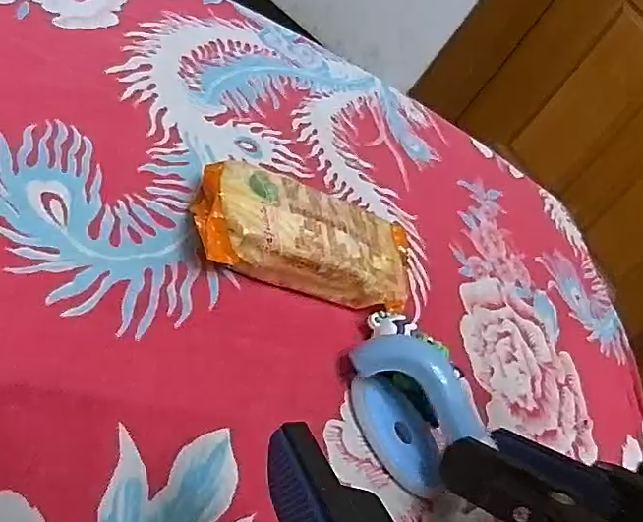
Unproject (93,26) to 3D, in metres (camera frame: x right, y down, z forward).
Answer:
(-0.105, -0.117, 0.268)

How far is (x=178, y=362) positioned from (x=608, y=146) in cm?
157.7

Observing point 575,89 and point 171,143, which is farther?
point 575,89

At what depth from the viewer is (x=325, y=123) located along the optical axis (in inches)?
13.11

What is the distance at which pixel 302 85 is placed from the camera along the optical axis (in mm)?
347

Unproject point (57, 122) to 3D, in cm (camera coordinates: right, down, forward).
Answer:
(-9.9, -5.4, 21.3)

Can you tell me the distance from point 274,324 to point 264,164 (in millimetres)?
88

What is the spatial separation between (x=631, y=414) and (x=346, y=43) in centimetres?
133.8

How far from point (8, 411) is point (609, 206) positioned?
1.649 metres

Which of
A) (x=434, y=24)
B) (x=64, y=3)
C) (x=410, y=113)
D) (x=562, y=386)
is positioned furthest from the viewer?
(x=434, y=24)

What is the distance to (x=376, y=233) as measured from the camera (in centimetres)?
25.7

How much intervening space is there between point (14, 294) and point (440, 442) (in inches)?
6.42

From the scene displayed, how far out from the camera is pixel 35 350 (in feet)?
0.503

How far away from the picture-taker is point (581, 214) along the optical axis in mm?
1575

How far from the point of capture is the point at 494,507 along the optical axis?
178mm

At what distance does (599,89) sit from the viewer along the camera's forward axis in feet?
4.761

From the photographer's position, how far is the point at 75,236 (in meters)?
0.186

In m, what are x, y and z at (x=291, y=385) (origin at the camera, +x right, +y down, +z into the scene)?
(-0.009, 0.042, 0.203)

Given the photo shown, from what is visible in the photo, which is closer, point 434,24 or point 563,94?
point 434,24

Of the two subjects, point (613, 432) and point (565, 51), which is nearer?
point (613, 432)

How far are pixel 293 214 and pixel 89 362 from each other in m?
0.094

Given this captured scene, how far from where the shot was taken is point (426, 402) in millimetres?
229

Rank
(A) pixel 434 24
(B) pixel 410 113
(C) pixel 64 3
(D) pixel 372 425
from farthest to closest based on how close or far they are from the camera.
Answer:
(A) pixel 434 24, (B) pixel 410 113, (C) pixel 64 3, (D) pixel 372 425
